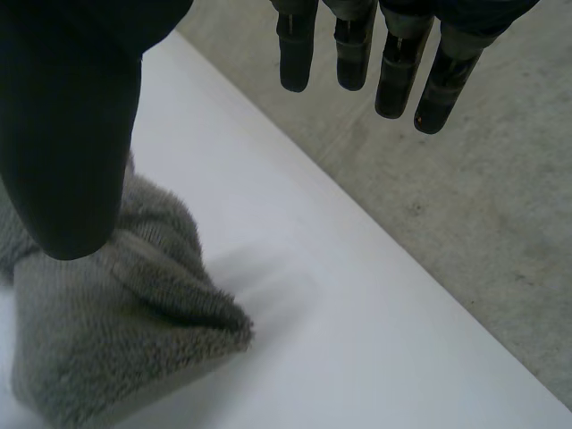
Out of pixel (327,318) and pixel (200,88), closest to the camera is pixel (327,318).
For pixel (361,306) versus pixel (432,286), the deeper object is pixel (432,286).
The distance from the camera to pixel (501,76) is 56.5cm.
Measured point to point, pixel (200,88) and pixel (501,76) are 51.6cm apart.
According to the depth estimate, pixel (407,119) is 64.8cm from the camera.
